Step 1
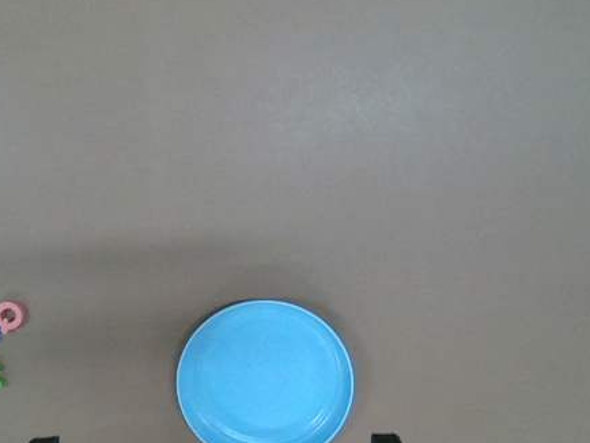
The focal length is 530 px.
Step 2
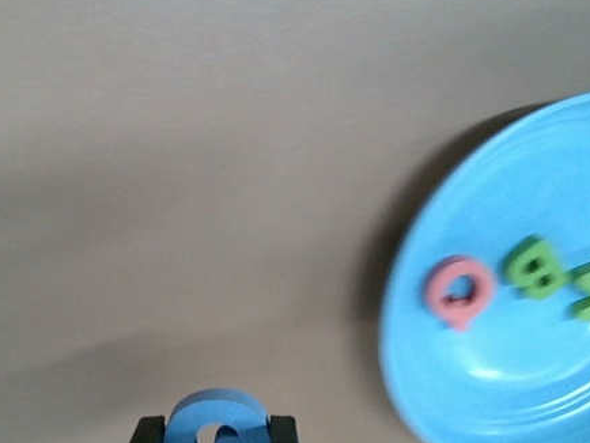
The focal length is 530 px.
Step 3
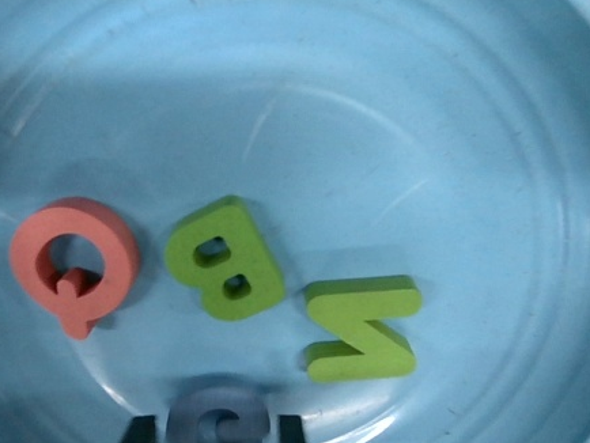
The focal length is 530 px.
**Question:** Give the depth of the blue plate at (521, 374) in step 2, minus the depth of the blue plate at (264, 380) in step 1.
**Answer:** -0.30 meters

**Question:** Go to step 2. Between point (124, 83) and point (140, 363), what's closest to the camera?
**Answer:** point (124, 83)

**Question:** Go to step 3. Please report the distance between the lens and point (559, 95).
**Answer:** 0.13 meters

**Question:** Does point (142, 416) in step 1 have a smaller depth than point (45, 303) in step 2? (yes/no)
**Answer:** no

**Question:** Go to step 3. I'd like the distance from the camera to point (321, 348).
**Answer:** 0.15 meters

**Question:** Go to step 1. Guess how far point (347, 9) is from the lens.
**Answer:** 0.56 meters

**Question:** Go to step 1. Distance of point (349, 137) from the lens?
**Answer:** 0.57 meters

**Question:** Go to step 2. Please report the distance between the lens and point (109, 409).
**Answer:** 0.24 meters

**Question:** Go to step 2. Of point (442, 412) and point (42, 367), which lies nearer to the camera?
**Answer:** point (42, 367)

